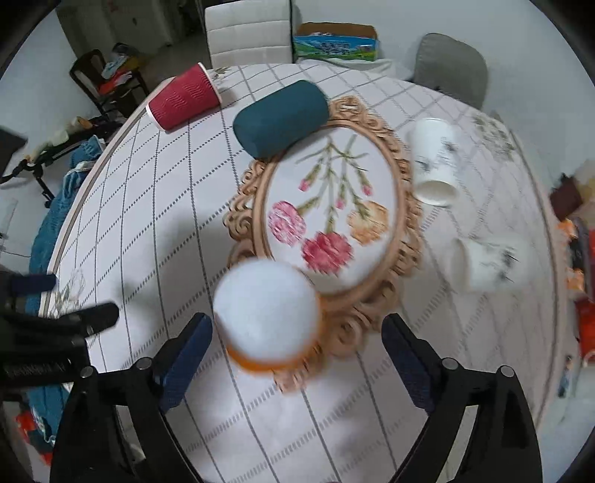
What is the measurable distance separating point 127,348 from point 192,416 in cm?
12.5

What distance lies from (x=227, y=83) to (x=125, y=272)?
0.397 m

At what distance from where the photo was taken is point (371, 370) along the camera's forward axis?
0.208m

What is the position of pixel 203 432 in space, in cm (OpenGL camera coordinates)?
(-10.9, -21.6, -19.2)

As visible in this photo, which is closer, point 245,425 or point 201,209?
point 245,425

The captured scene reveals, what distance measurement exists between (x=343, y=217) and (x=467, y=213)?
0.188 metres

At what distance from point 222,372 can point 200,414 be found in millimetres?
70

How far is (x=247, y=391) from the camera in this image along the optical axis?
0.690 feet

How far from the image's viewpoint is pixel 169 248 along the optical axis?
0.872 feet

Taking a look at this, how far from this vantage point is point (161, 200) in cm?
28.9

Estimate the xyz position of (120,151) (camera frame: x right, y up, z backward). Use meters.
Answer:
(-0.358, 0.206, -0.332)

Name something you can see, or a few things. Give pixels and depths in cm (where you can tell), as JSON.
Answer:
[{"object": "orange band", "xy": [267, 365]}, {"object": "red ribbed cup", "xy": [184, 97]}, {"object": "round table", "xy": [156, 208], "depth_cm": 28.6}, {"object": "teal cup", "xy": [281, 118]}]

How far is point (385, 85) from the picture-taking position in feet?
1.072

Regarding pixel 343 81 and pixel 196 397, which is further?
pixel 343 81

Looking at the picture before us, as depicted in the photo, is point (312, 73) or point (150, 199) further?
point (312, 73)

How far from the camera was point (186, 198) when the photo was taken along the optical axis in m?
0.287

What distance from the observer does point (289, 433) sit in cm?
19.4

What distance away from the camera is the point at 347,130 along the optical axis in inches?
11.26
